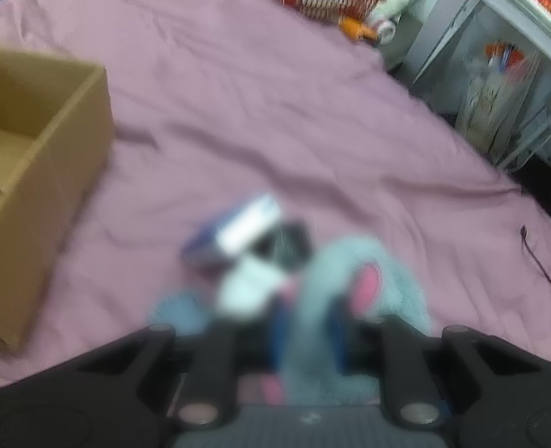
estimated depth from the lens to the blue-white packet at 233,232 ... 226 mm
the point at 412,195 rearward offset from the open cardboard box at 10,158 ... 121 mm
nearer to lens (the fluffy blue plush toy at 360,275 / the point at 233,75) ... the fluffy blue plush toy at 360,275
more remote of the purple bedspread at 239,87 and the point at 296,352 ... the purple bedspread at 239,87
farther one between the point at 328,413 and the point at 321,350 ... the point at 321,350
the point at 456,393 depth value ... 75 mm
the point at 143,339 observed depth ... 91 mm
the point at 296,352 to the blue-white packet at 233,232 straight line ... 100 mm
